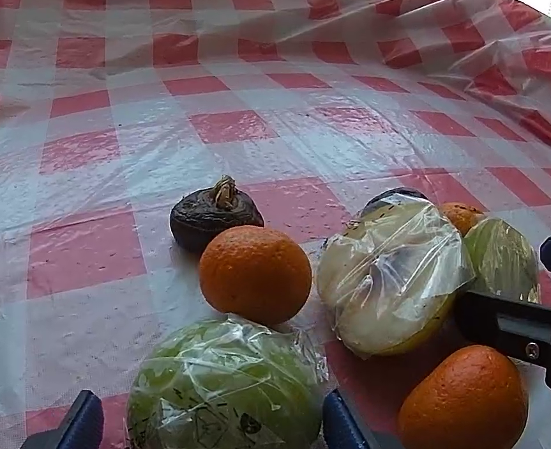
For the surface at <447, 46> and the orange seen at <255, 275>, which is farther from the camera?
Farther: the surface at <447, 46>
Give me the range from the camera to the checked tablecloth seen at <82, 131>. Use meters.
I'd say 0.274 m.
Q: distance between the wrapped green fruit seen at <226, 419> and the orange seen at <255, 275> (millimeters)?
My estimate is 53 mm.
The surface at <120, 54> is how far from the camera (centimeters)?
Close to 40.2 cm.
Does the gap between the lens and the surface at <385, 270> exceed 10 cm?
Yes.
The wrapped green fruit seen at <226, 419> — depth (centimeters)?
Approximately 8.4 cm.
